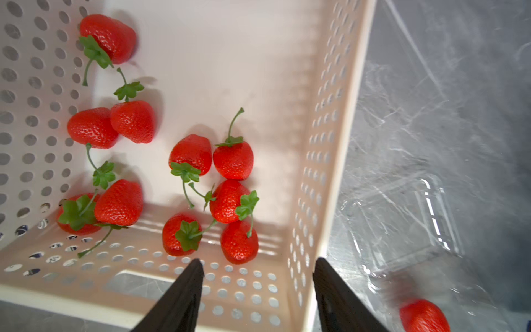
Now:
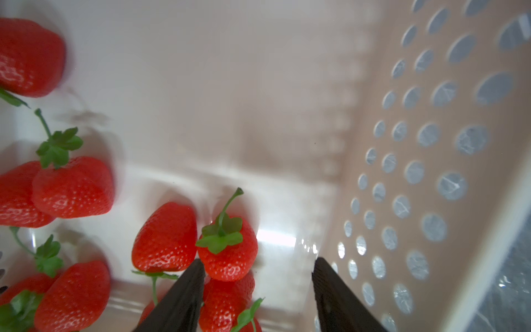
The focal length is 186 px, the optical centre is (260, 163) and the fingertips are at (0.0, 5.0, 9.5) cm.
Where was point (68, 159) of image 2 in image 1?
[134, 97]
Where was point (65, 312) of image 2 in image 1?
[117, 203]
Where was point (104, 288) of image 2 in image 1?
[140, 203]
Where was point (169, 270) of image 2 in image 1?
[194, 166]
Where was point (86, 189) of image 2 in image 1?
[141, 120]
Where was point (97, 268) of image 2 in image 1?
[136, 187]
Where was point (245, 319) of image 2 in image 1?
[246, 202]
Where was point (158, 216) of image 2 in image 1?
[187, 140]
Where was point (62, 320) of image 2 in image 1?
[115, 209]
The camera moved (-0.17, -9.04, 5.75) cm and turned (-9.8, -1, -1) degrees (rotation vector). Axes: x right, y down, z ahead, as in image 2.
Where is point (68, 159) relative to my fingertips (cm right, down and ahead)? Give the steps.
In image 1: (134, 97)
Lens distortion: small
With the camera's turn undone = (134, 97) rotated by (9.8, 1, 1) degrees = (130, 57)
Shift in y = 57 − 159 = -102 px
Pixels from centre = 57 − 163 = -106 px
Depth = (focal length × move down − pixels from centre × move ahead) ÷ shift = (186 × (-9.04) − (-106) × 5.75) ÷ (-102) = (-1681.44 − (-609.5)) ÷ (-102) = -1071.94 ÷ (-102) = 10.5 cm
Right of the camera = (x − centre x) × depth ÷ focal length = (68 − 260) × 10.5 ÷ 186 = -10.8 cm
Down from the camera = (y − centre y) × depth ÷ focal length = (159 − 163) × 10.5 ÷ 186 = -0.2 cm
From the fingertips = (right, down, depth) − fingertips = (-10.8, -0.2, 10.5) − (0.0, 5.0, 9.5) = (-10.8, -5.2, 1.0) cm
Is that point where the fingertips would close? no
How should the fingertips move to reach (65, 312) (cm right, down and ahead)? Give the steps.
In image 1: (117, 203)
Lens distortion: small
With the camera's turn undone = (117, 203) rotated by (9.8, 1, 1) degrees = (125, 168)
Shift in y = 168 − 312 = -144 px
Pixels from centre = 168 − 163 = 5 px
Depth = (focal length × move down − pixels from centre × move ahead) ÷ shift = (186 × (-9.04) − 5 × 5.75) ÷ (-144) = (-1681.44 − 28.75) ÷ (-144) = -1710.19 ÷ (-144) = 11.9 cm
Right of the camera ≈ -12.6 cm
Down from the camera ≈ 9.0 cm
From the fingertips = (right, down, depth) − fingertips = (-12.6, 9.0, 11.9) − (0.0, 5.0, 9.5) = (-12.6, 4.0, 2.4) cm
Is that point where the fingertips would close? no
